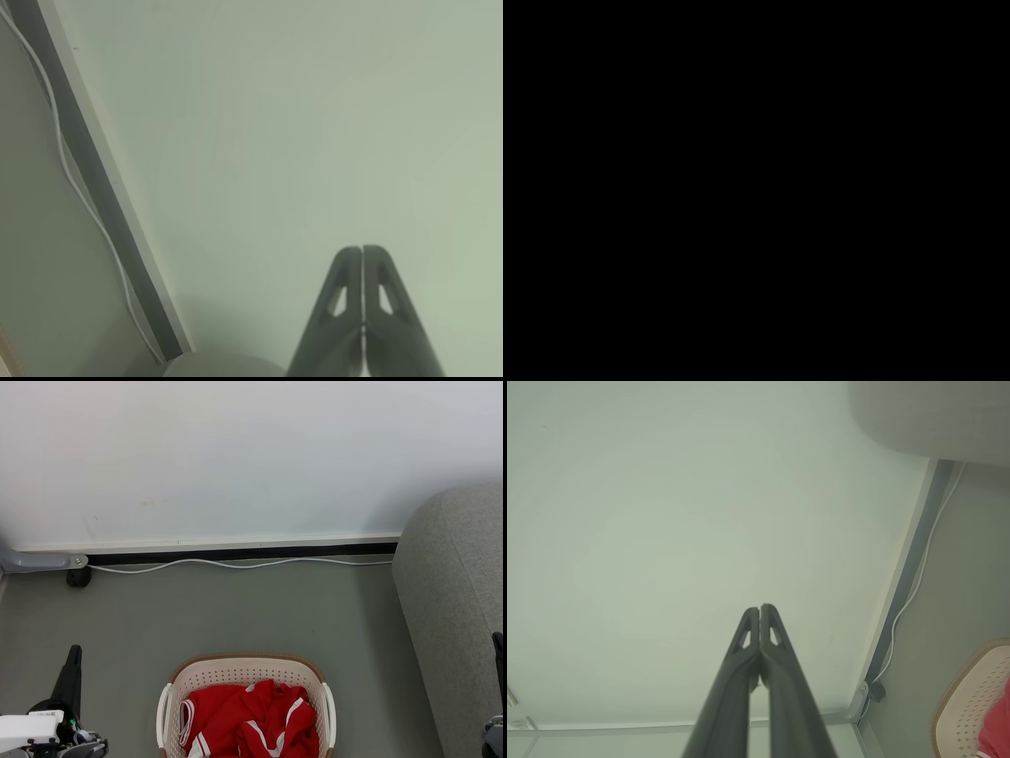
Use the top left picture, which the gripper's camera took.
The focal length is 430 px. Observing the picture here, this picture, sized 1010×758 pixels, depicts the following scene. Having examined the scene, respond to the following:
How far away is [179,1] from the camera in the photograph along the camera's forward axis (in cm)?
63.2

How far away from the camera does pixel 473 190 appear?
2.012 feet

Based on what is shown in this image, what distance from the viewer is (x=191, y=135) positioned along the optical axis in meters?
0.722

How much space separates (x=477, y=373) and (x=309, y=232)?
1.543 ft

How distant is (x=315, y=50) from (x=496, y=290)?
0.509 meters

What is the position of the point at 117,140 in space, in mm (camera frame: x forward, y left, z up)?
(767, 204, 75)

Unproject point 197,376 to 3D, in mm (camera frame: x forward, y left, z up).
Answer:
(744, 90, -317)

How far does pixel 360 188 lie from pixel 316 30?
0.243 metres

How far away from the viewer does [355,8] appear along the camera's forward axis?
561 millimetres

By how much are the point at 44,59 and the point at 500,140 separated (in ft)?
2.199

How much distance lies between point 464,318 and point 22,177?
29.41 inches

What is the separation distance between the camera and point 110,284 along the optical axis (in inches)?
33.32

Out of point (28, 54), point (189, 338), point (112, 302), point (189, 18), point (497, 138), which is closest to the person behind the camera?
point (497, 138)

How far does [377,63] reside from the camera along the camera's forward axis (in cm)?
58.2

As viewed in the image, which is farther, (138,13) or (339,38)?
(138,13)

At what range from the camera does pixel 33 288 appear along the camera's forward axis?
689mm

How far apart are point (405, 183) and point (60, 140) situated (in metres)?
0.538

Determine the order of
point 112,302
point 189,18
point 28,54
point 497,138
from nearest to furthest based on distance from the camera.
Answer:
point 497,138, point 189,18, point 28,54, point 112,302

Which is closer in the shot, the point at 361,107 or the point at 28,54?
the point at 361,107

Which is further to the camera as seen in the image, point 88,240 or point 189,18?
point 88,240

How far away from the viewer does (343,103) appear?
0.622 metres

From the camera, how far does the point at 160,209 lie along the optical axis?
80.9cm

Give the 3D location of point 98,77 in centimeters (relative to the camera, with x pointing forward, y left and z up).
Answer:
(72.3, 21.5, 16.2)
